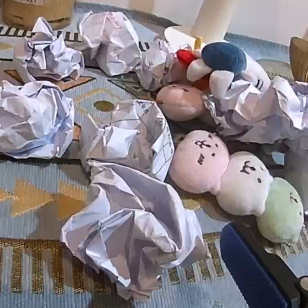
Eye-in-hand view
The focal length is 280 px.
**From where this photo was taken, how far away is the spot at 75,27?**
32.9 cm.

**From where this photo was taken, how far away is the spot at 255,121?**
19.0 cm.

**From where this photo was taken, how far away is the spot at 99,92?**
24.5 cm.

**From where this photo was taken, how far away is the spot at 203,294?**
14.6 cm.

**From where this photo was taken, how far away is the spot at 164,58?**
24.9 cm.

